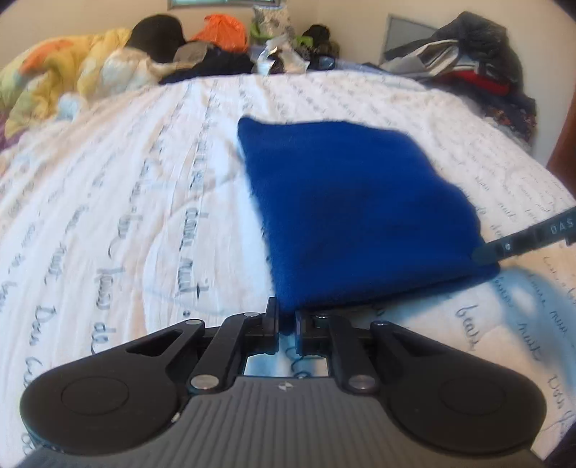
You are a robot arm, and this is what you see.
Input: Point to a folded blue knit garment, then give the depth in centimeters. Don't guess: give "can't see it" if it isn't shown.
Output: [353, 208], 20cm
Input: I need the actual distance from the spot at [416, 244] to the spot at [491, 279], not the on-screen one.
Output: 10cm.
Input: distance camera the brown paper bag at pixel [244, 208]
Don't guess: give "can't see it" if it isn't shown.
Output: can't see it
